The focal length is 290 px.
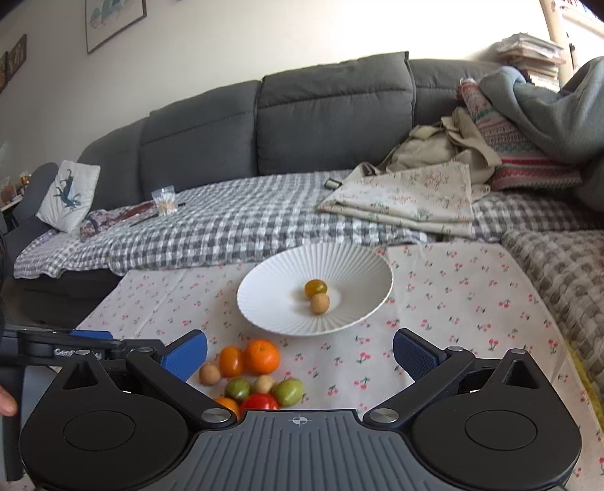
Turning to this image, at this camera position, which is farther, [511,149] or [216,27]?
[216,27]

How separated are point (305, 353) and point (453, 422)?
294 millimetres

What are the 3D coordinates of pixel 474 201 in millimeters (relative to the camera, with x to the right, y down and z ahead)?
(348, -94, 503)

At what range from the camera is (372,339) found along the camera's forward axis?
325 mm

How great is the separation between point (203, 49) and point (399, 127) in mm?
1024

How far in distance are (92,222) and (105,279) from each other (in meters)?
0.44

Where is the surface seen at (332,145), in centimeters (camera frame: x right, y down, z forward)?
(10.0, -33.5, 91.7)

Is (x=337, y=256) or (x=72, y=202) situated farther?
(x=72, y=202)

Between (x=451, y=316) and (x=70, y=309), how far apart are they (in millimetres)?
1125

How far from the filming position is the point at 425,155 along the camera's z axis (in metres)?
0.67

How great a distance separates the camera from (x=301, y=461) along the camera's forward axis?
0.138ft

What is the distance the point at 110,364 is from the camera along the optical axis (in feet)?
0.24

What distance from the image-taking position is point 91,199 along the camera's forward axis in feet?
3.74

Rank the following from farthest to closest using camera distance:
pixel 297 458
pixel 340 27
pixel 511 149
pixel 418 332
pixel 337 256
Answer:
pixel 340 27 > pixel 511 149 > pixel 337 256 > pixel 418 332 > pixel 297 458

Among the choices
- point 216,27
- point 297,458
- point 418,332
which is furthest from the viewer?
point 216,27

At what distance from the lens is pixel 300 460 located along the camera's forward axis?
0.139 feet

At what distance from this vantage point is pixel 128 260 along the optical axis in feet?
2.04

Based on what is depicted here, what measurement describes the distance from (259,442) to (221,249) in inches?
21.31

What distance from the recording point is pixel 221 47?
1104 millimetres

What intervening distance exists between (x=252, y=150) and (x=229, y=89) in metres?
0.33

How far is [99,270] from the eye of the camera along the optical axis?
2.130 feet

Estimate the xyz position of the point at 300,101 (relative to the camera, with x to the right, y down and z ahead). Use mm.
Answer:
(-7, -528, 959)

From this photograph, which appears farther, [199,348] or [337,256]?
[337,256]
